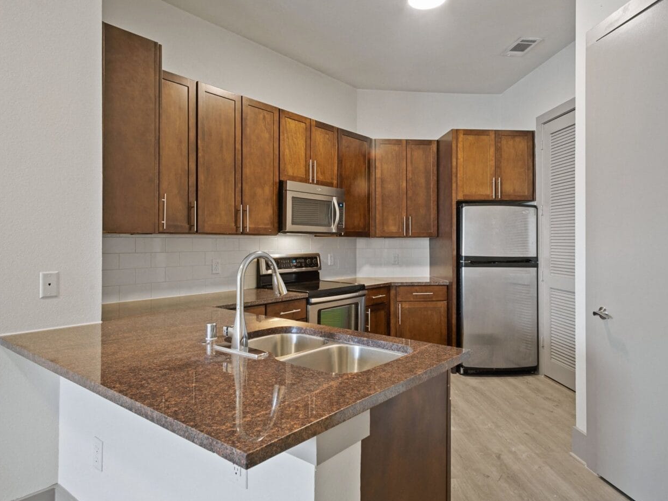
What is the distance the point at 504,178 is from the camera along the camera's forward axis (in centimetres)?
401

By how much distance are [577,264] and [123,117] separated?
2.58 meters

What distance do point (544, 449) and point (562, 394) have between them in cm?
110

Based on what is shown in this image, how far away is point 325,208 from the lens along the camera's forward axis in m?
3.67

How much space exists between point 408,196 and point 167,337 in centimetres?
318

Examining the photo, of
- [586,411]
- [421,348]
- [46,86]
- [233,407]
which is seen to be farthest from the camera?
[586,411]

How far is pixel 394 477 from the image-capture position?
1.25 m

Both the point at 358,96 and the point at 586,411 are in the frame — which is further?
the point at 358,96

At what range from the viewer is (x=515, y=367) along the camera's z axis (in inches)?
155

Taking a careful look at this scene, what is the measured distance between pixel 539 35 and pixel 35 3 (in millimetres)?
3342

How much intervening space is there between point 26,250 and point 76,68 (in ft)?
2.59

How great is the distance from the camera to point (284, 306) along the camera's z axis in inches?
120

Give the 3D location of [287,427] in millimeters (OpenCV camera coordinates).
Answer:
(-87, 333, 814)

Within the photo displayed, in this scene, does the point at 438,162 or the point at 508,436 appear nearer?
the point at 508,436

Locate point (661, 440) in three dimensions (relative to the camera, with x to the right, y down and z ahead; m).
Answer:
(1.44, 0.83, 1.84)

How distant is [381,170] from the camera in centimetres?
431

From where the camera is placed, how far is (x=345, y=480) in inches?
40.0

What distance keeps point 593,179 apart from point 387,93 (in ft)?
9.36

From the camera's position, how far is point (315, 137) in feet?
12.0

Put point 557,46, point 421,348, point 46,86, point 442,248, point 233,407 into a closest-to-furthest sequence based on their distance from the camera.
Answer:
1. point 233,407
2. point 421,348
3. point 46,86
4. point 557,46
5. point 442,248

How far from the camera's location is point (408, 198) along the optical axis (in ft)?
14.2

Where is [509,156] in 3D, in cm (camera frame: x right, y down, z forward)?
(168, -89, 401)

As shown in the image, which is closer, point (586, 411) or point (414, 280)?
point (586, 411)
